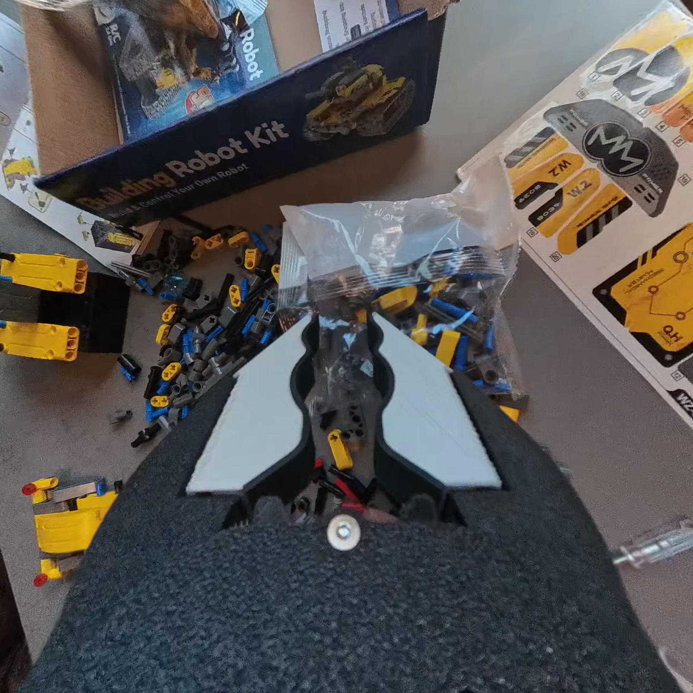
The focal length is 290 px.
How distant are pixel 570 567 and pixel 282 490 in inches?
2.25

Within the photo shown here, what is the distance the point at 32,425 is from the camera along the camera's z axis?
0.795ft

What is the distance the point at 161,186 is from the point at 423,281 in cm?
17.3

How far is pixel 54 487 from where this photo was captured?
0.22m

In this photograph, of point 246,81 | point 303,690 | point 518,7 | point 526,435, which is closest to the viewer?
point 303,690

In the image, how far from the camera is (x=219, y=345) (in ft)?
0.65

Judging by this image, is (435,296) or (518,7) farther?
(518,7)

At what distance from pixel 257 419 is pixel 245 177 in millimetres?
176

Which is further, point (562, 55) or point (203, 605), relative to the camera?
point (562, 55)

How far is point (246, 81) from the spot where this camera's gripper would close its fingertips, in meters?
0.18

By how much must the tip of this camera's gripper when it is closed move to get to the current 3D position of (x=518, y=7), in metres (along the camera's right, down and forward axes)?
(0.099, -0.181, 0.014)

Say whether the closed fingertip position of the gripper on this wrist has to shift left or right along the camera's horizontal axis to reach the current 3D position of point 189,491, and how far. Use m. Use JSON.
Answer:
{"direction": "left", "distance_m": 0.033}

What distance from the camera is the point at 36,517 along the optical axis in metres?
0.21

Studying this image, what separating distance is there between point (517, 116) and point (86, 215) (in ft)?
1.03

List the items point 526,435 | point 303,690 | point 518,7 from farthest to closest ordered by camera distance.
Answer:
point 518,7 > point 526,435 > point 303,690

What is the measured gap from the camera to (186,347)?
0.672ft

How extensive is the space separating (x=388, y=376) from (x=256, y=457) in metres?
0.05

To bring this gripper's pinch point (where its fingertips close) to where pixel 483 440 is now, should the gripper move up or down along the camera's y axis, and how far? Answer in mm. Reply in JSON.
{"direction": "down", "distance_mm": 38}

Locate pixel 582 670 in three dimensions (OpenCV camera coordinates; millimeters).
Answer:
(31, 42, 38)

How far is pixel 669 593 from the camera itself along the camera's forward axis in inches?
5.52

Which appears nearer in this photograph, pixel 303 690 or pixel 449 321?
pixel 303 690

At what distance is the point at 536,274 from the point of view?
160 mm

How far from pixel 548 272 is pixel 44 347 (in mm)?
322

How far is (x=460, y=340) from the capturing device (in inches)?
5.60

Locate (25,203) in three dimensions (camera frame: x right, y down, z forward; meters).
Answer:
(-0.266, -0.119, 0.241)

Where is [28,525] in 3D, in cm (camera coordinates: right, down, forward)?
(-26.1, 14.7, 23.8)

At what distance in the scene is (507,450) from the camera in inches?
2.80
